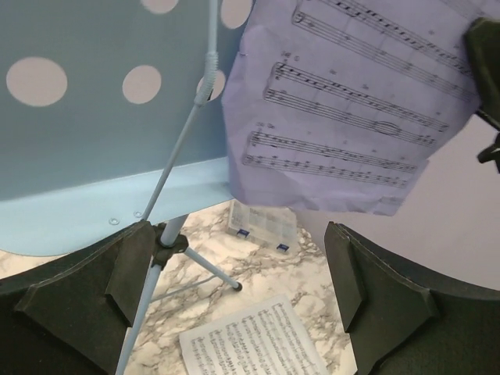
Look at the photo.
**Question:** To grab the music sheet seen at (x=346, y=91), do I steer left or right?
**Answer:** Right

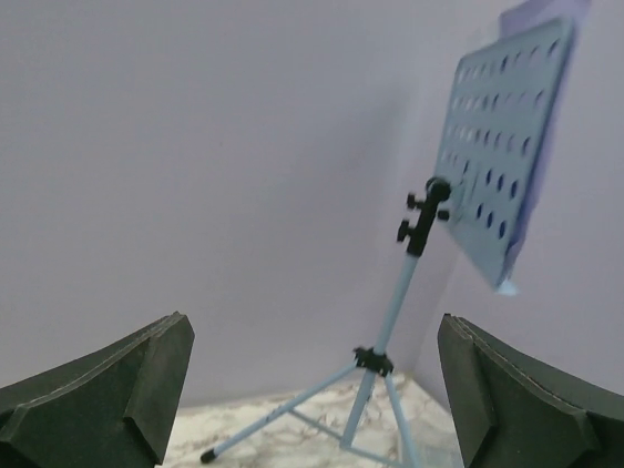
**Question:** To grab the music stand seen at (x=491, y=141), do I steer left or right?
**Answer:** Right

